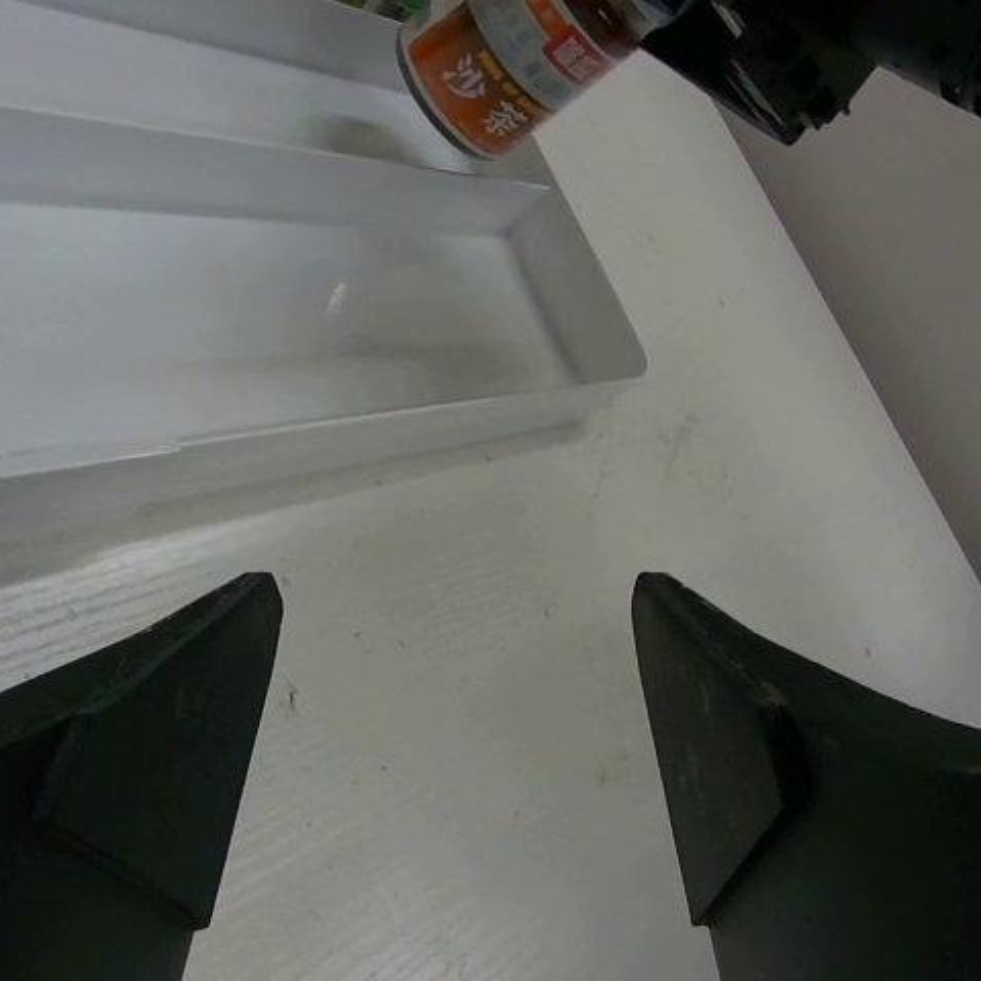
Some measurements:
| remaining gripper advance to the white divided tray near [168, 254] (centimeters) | 14.0 |
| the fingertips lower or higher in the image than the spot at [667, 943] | higher |
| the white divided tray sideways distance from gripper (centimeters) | left 9.4 |
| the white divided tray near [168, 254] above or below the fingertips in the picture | above |
